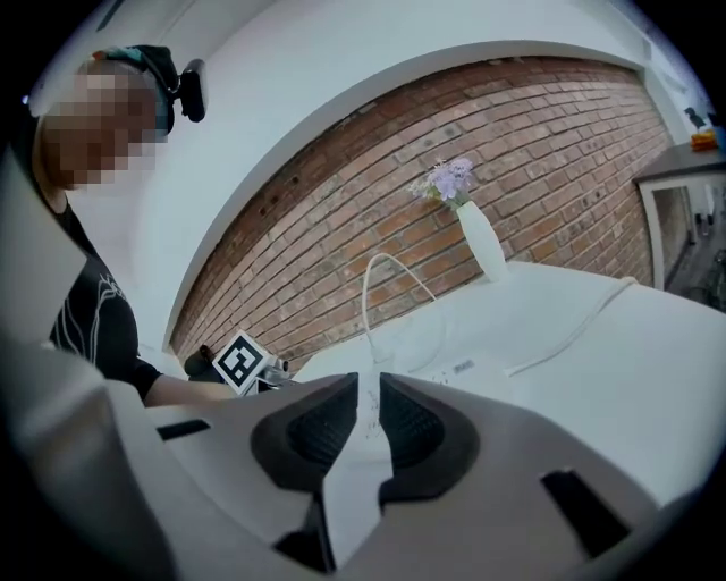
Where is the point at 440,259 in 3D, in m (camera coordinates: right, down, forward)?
(0.237, -0.097, 0.505)

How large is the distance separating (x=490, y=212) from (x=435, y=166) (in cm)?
22.6

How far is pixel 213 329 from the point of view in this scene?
3.043 ft

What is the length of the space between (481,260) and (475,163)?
32.3 centimetres

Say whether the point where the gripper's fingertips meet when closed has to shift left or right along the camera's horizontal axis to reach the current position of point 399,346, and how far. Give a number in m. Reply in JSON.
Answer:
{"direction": "right", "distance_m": 0.090}

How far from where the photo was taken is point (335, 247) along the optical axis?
1.918ft

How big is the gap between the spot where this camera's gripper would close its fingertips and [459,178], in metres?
0.429

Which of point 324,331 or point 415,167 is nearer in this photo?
point 415,167

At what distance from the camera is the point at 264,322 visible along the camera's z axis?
2.482ft

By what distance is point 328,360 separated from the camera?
0.553 m

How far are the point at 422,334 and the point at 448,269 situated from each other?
0.799 ft

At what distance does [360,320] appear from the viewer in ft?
2.027

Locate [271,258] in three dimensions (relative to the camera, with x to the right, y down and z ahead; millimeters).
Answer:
(-391, -136, 666)

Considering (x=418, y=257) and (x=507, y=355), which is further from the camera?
(x=418, y=257)

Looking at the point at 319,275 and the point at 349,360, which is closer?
the point at 349,360

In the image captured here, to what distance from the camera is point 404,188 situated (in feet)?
1.599

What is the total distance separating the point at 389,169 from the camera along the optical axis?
48.4 centimetres

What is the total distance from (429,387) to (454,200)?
1.473 ft

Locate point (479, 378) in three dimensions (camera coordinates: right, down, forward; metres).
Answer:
(0.146, 0.112, 0.181)

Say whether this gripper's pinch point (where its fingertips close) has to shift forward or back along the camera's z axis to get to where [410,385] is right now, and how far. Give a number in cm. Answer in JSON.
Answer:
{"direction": "back", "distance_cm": 1.7}

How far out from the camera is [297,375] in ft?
1.822

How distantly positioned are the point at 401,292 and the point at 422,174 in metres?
0.387

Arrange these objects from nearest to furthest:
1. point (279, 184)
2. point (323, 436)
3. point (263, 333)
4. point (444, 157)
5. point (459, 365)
1. point (323, 436)
2. point (459, 365)
3. point (444, 157)
4. point (279, 184)
5. point (263, 333)

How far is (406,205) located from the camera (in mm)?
498

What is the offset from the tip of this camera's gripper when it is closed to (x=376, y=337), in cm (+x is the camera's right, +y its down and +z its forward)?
(4.2, 9.3, 41.3)

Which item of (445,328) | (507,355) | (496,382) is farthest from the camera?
(445,328)

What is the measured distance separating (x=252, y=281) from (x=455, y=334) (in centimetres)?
82.9
